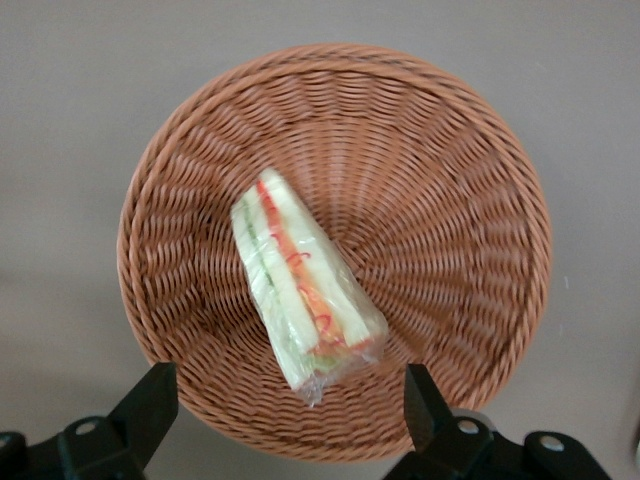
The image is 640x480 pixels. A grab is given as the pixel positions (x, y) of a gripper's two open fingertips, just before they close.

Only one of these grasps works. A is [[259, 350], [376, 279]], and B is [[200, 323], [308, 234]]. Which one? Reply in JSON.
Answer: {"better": "A", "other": "slips"}

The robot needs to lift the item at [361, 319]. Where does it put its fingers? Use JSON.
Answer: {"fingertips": [[246, 348], [366, 252]]}

